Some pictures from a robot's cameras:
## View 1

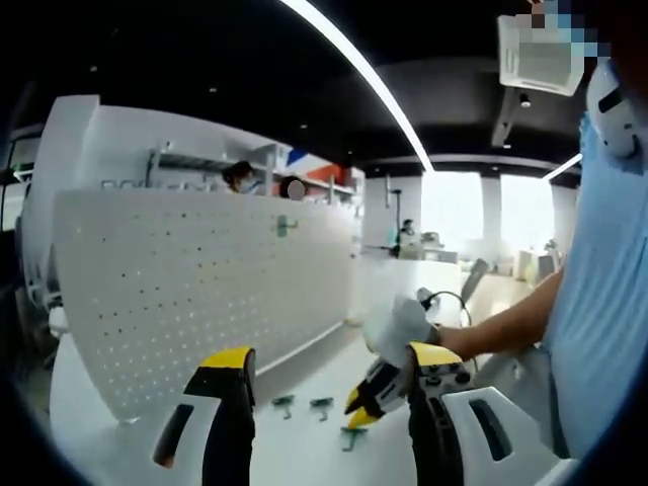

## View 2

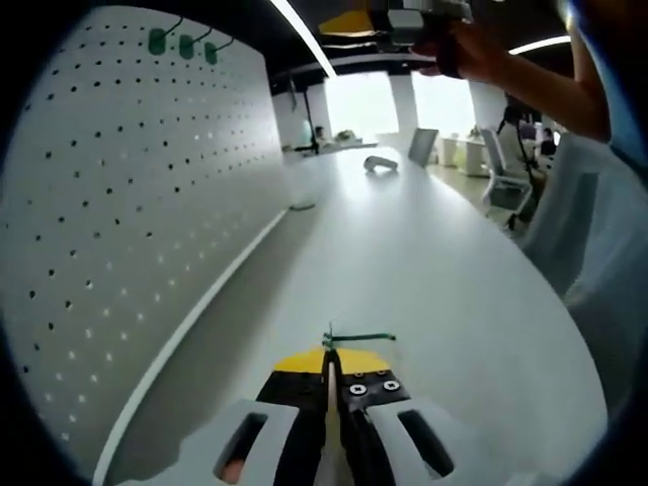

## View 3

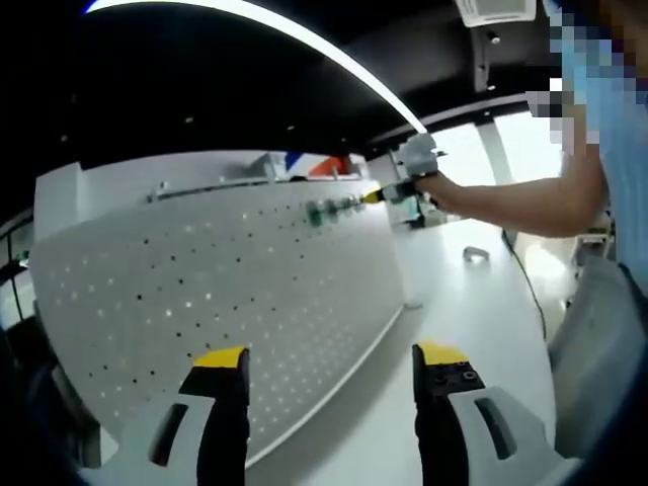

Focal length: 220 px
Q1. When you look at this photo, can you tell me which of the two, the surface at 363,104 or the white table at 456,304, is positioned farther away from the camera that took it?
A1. surface at 363,104

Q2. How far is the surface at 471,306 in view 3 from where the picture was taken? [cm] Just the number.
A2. 45.2

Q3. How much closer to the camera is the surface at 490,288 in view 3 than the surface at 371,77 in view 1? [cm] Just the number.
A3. 116.4

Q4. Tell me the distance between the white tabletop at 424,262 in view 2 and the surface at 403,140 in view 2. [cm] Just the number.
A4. 554.9

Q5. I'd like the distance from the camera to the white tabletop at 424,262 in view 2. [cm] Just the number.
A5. 21.9

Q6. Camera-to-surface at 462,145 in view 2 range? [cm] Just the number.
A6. 349.8

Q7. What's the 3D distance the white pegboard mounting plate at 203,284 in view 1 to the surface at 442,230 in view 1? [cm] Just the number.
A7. 570.2

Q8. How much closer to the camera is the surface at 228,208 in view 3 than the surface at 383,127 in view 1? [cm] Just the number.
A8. 315.6

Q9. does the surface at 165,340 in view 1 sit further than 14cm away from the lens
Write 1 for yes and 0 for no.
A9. 1

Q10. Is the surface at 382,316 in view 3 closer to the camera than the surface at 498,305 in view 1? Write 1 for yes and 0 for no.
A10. 1

